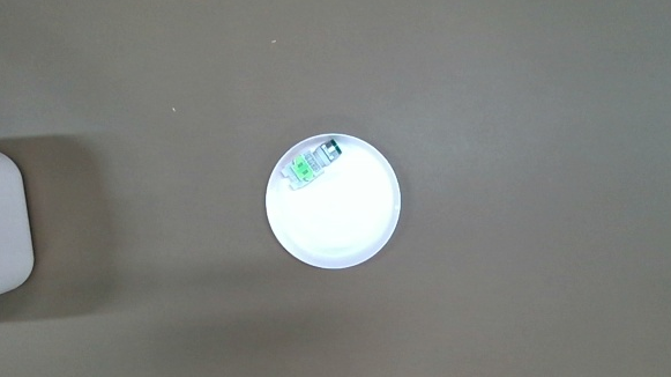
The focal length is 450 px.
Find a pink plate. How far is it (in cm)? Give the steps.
Position in the image: (333, 224)
Edge pixels: (265, 201), (401, 201)
Size in the image = 401 - 265 = 136 px
True size: about 18.6 cm
Distance = focal length * true size / size in the image = 450 * 18.6 / 136 = 61.5 cm
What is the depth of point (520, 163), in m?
0.622
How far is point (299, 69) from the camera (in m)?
0.612
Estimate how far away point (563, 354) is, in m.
0.645
